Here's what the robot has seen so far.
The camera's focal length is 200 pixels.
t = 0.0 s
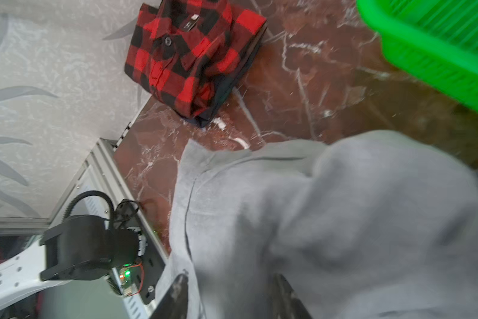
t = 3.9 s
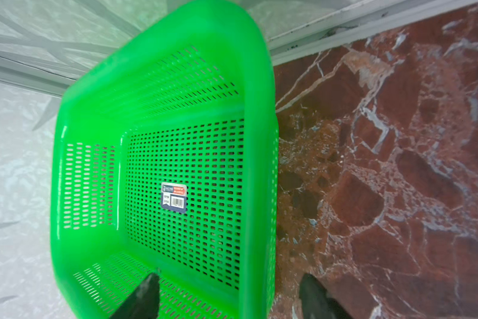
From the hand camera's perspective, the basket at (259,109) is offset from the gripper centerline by 65 mm up.
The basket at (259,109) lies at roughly 102 mm from the camera.
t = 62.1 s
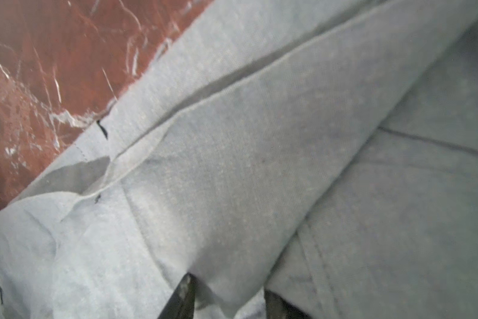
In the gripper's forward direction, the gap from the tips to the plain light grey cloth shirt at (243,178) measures 15 mm.
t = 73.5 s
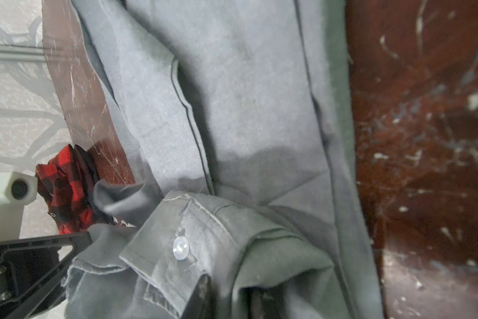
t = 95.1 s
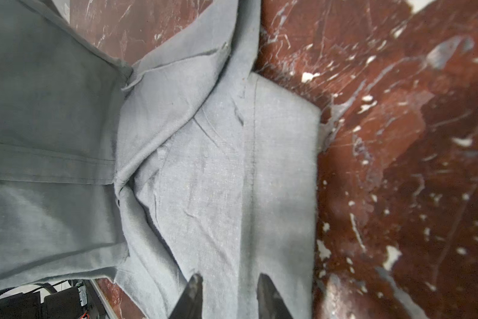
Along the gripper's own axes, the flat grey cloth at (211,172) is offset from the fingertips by 10 mm left, 18 mm up and 68 mm forward.
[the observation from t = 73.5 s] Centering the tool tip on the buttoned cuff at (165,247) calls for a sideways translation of 34 mm left.
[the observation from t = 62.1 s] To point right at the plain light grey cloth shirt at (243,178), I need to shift 8 mm right and 44 mm up.
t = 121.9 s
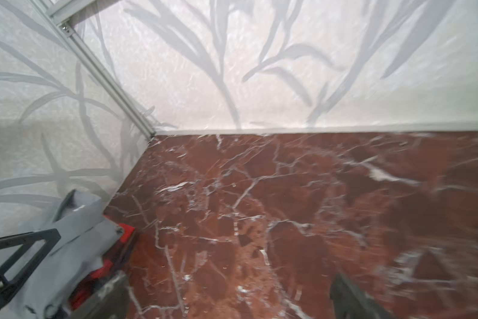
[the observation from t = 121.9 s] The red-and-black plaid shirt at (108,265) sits 434 mm from the gripper's fingertips.
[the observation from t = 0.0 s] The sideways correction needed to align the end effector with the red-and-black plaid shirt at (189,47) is 61 mm left.
